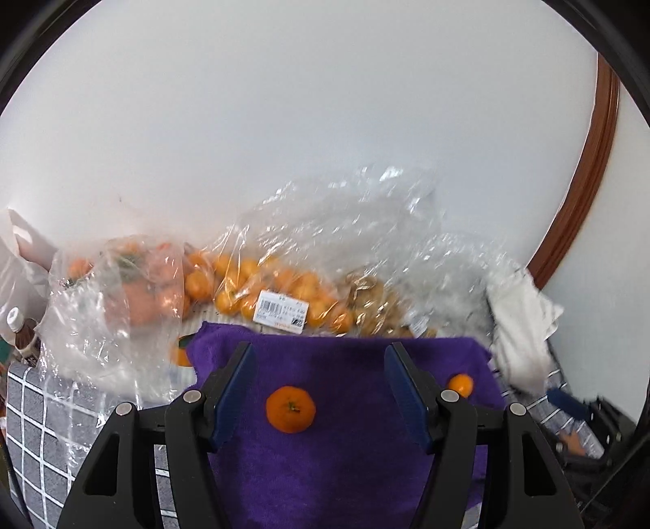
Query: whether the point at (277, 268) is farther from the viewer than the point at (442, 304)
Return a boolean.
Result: False
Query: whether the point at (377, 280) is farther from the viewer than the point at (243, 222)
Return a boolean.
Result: True
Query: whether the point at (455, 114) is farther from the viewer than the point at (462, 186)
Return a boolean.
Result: False
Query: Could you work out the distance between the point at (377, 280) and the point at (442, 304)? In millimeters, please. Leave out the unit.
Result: 110
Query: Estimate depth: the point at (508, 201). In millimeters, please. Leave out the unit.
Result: 360
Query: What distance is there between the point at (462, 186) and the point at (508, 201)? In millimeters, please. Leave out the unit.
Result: 137
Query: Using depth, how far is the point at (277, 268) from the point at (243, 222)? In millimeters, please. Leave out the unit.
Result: 67
